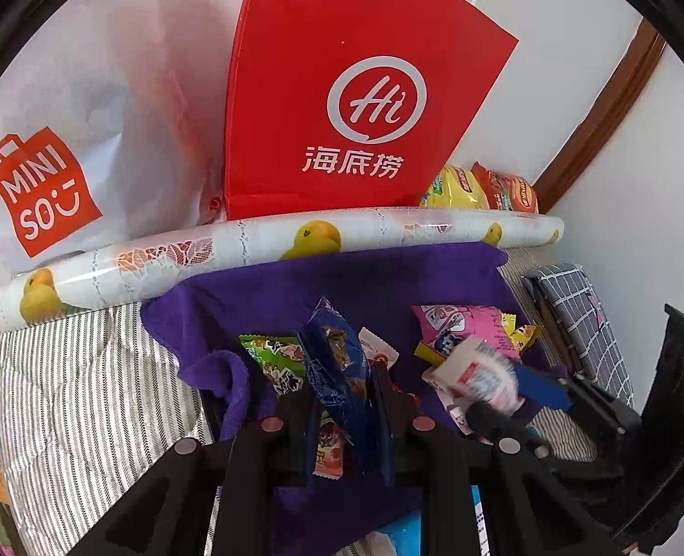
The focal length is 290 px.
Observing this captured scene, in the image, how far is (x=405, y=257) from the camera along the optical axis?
27.9 centimetres

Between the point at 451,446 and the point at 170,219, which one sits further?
the point at 170,219

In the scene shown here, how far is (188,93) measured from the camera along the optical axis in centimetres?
21.5

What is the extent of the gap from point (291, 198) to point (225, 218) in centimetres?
7.5

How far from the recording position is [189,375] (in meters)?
0.151

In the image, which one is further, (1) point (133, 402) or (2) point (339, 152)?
(2) point (339, 152)

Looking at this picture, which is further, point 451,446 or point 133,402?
point 133,402

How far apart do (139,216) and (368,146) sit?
197mm

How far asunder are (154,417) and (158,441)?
1.8cm

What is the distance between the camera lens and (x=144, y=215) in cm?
17.7

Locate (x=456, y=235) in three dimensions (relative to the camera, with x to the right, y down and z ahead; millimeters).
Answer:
(129, -50, 301)

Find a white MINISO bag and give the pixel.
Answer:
(73, 138)

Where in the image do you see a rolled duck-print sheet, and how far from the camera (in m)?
(276, 250), 0.215 m

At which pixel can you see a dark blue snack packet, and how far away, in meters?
[336, 360], 0.103 meters

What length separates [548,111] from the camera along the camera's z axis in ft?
1.203

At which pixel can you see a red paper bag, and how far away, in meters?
(350, 101), 0.187 meters

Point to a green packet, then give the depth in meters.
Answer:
(271, 355), 0.176 meters

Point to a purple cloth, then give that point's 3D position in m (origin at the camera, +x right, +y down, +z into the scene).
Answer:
(374, 281), at (0.031, 0.003, 0.269)

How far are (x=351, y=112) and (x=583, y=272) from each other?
0.540m

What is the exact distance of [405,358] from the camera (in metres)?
0.236

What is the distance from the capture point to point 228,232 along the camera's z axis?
7.80 inches

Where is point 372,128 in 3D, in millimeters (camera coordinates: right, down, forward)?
(25, -126, 215)

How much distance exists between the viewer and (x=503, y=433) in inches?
4.24
